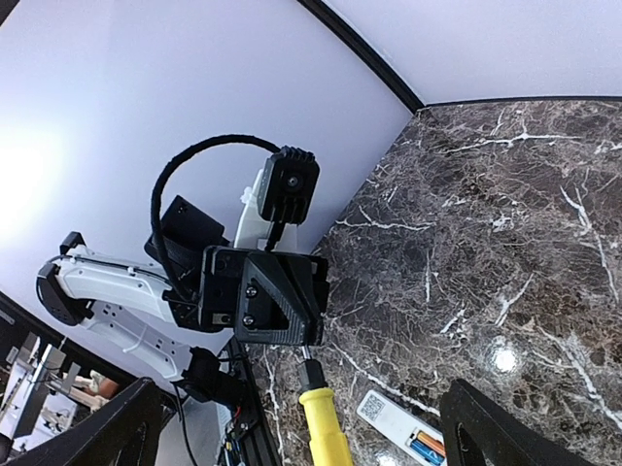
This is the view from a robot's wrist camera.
The white plastic remote would vanish from the frame earliest under a pan in which direction, right or left? left
Going by the picture, should the white plastic remote be shifted right or left to make it less off-centre? left
Subtracting the camera distance of the white plastic remote from that of the yellow handle, is the result negative or positive? negative
